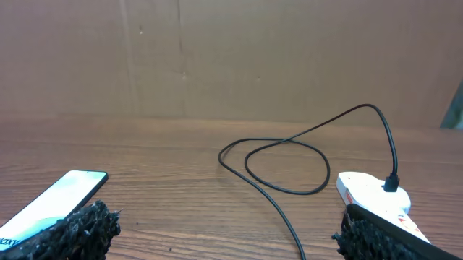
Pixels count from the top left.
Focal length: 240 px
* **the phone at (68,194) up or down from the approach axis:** down
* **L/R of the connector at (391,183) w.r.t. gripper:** right
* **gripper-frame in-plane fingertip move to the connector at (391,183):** right: 20.3 cm / down: 11.3 cm
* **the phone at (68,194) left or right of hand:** left
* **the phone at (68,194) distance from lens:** 36.3 cm
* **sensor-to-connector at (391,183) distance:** 29.3 cm
